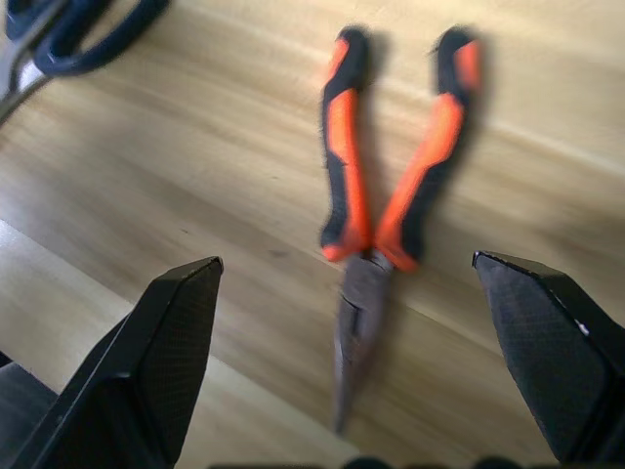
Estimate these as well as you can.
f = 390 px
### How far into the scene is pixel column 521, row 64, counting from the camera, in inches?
5.7

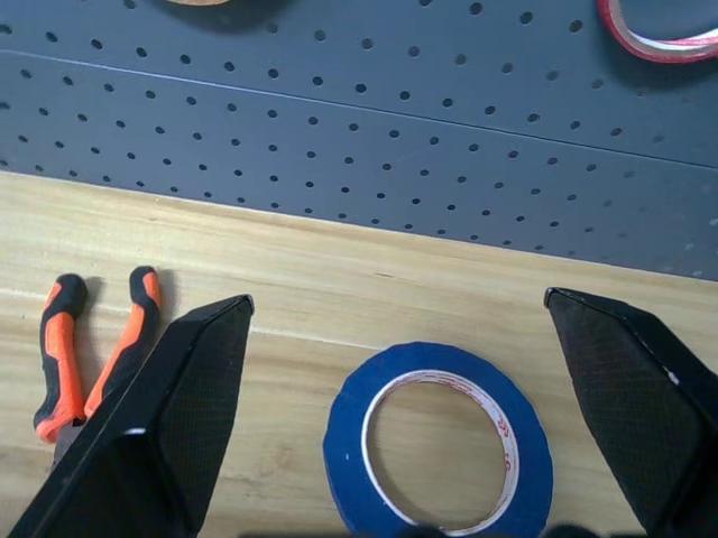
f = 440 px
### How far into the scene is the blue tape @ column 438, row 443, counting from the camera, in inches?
8.7

